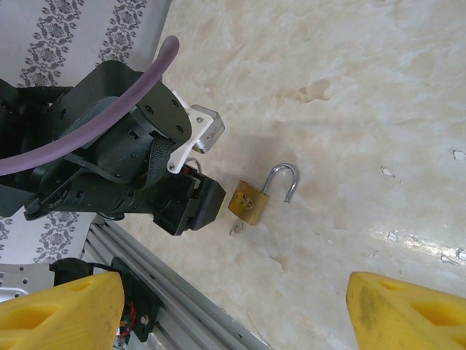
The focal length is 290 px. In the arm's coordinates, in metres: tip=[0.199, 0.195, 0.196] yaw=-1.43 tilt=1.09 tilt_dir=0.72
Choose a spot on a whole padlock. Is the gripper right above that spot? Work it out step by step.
Whole padlock: at (249, 205)
Going straight down, the gripper lands at: (413, 289)
Gap right in the image ≈ -0.146 m
Gap up in the image ≈ 0.093 m
Image right, in the arm's axes = (cos(yaw), sin(yaw)) = (cos(-1.43), sin(-1.43)) = (0.140, -0.990)
Image up, in the arm's axes = (-sin(yaw), cos(yaw)) = (0.990, 0.140)
Move = gap right × image right + gap up × image up = -0.146 × (0.140, -0.990) + 0.093 × (0.990, 0.140) = (0.072, 0.158) m
Goal = tip + move = (0.199, 0.195) + (0.072, 0.158) = (0.271, 0.353) m
Distance to move = √(0.072² + 0.158²) = 0.174 m
Lined up (within 0.02 m)? 0.174 ≥ 0.02, so no
